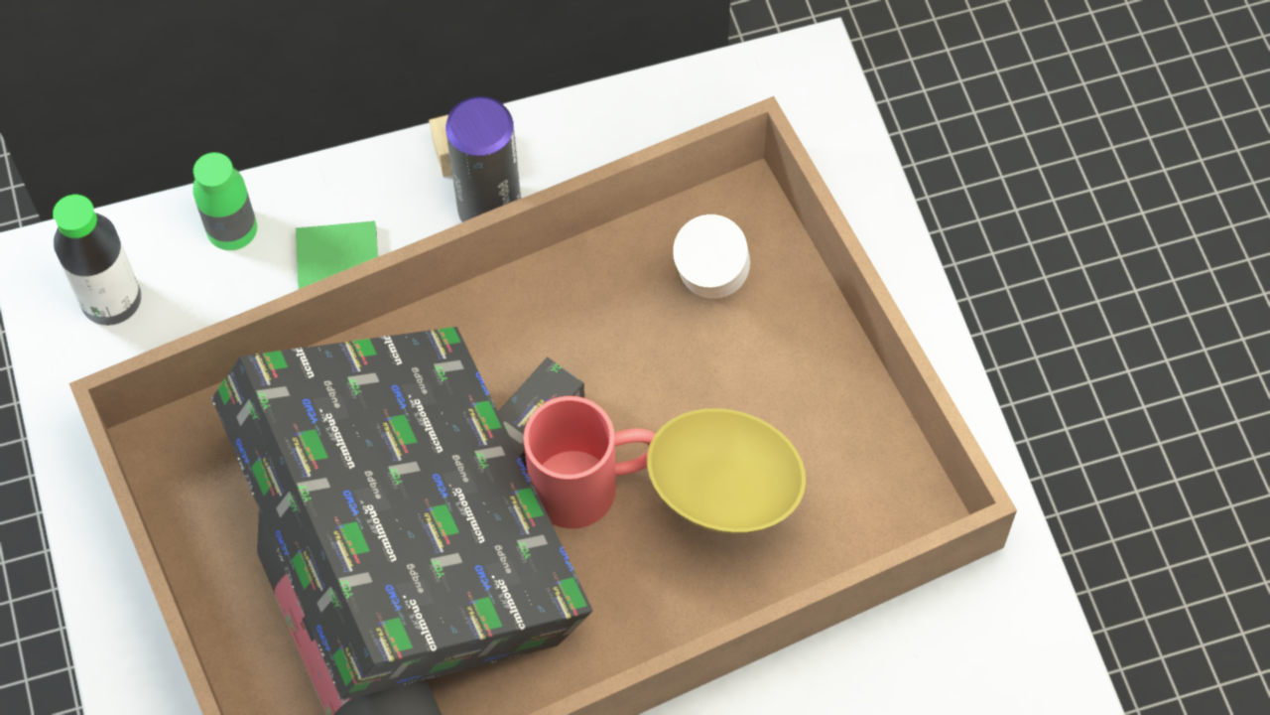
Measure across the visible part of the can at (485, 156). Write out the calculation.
Physical span: about 5.1 cm
Opposite edges: (451, 162), (516, 152)
Span in the image = sqrt((516 - 451)^2 + (162 - 152)^2) = 66 px
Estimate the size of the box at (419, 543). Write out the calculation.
Physical span: about 26.1 cm
Opposite edges: (333, 343), (472, 667)
Span in the image = sqrt((472 - 333)^2 + (667 - 343)^2) = 353 px
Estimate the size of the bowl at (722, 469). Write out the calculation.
Physical span: about 11.8 cm
Opposite edges: (650, 446), (801, 496)
Span in the image = sqrt((801 - 650)^2 + (496 - 446)^2) = 159 px
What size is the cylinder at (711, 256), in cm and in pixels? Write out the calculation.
Physical span: about 6.4 cm
Opposite edges: (700, 217), (723, 296)
Span in the image = sqrt((723 - 700)^2 + (296 - 217)^2) = 82 px
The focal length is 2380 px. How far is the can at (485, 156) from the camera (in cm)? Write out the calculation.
Distance from the camera = focal length * physical span / span in the image = 2380 * 5.1 / 66 = 183.9 cm
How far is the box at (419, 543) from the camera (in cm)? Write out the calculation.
Distance from the camera = focal length * physical span / span in the image = 2380 * 26.1 / 353 = 176.0 cm
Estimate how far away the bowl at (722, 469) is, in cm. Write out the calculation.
Distance from the camera = focal length * physical span / span in the image = 2380 * 11.8 / 159 = 176.6 cm
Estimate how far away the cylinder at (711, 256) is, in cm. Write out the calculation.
Distance from the camera = focal length * physical span / span in the image = 2380 * 6.4 / 82 = 185.8 cm
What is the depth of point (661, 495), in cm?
174.3
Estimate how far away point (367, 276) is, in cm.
184.9
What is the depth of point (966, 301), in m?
2.622
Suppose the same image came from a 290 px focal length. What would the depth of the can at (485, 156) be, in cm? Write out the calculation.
Distance from the camera = focal length * physical span / span in the image = 290 * 5.1 / 66 = 22.4 cm
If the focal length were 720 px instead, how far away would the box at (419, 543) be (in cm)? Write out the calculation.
Distance from the camera = focal length * physical span / span in the image = 720 * 26.1 / 353 = 53.2 cm
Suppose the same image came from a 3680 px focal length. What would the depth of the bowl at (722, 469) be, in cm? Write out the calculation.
Distance from the camera = focal length * physical span / span in the image = 3680 * 11.8 / 159 = 273.1 cm
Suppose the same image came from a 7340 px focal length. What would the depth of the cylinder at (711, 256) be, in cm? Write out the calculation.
Distance from the camera = focal length * physical span / span in the image = 7340 * 6.4 / 82 = 572.9 cm
